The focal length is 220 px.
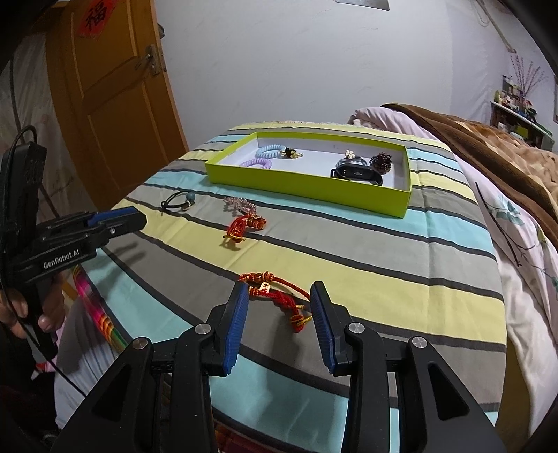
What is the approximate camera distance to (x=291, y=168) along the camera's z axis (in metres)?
0.313

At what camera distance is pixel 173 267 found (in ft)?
0.652

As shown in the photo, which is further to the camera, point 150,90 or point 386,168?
point 150,90

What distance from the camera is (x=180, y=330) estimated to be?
0.145 metres

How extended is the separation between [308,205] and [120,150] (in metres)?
1.376

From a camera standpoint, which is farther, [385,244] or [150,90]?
[150,90]

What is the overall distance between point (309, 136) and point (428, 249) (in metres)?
0.274

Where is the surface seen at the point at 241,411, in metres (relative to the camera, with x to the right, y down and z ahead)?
(-0.022, 0.110, 0.098)

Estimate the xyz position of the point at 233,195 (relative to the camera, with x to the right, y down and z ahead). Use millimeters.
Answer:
(-58, -52, 282)

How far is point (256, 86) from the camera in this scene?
3.643 ft

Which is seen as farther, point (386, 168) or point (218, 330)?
point (386, 168)

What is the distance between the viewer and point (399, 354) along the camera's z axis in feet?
0.208

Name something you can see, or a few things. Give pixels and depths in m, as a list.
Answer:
- lime-green cardboard tray (314, 190): 0.240 m

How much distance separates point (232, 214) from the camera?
0.252m

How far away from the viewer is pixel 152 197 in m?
0.324

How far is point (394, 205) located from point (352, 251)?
0.241ft

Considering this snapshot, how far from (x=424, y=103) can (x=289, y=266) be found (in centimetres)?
177.2

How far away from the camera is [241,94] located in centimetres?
114.7
